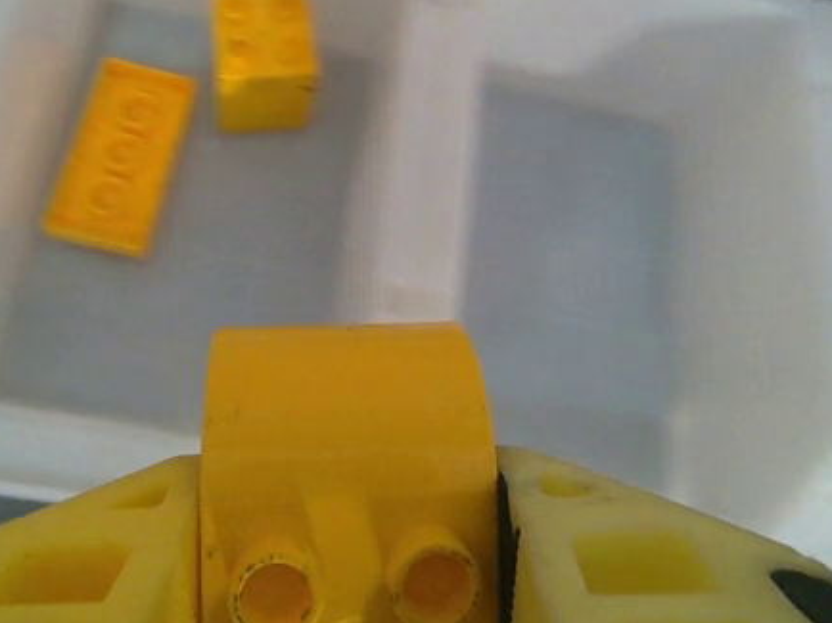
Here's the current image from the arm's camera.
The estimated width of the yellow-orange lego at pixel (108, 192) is 3 cm.
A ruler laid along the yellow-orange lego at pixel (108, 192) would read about 6 cm.
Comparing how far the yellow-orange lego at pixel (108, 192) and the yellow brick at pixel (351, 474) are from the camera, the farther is the yellow-orange lego.
